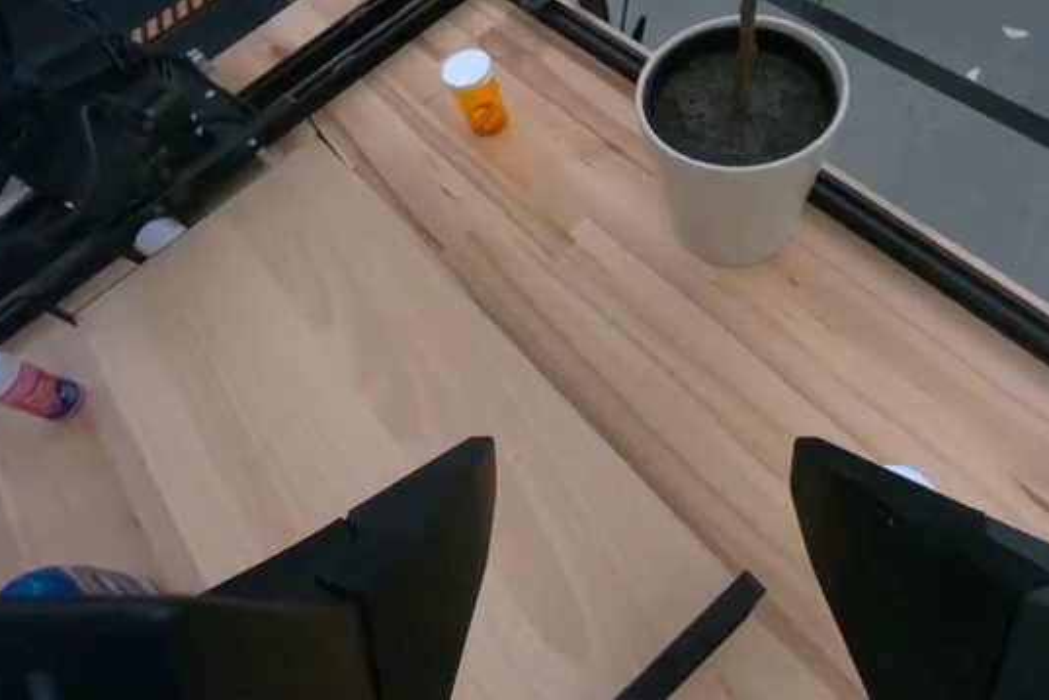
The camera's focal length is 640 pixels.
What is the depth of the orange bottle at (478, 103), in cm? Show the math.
Actual size ≈ 7.8 cm
Opposite edges: (461, 51), (489, 136)
Size in pixels = sqrt((489 - 461)^2 + (136 - 51)^2) = 89 px
Depth = focal length * actual size / size in pixels = 640 * 7.8 / 89 = 56.1 cm
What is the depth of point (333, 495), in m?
0.321
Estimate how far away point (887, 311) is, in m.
0.469
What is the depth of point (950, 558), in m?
0.068
